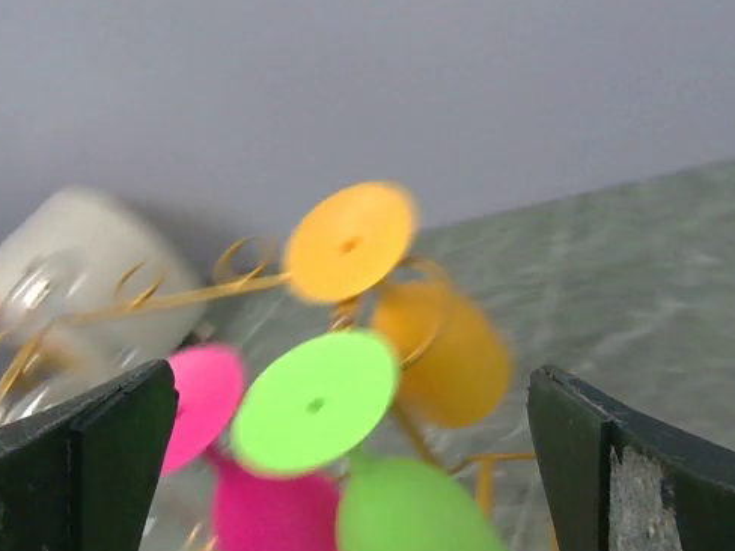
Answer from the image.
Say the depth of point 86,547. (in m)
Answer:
0.100 m
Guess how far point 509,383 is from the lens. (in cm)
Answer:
59.8 cm
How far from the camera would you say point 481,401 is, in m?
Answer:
0.394 m
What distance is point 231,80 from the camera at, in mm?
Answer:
670 mm
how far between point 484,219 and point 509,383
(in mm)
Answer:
257 mm
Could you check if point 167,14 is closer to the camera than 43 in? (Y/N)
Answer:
Y
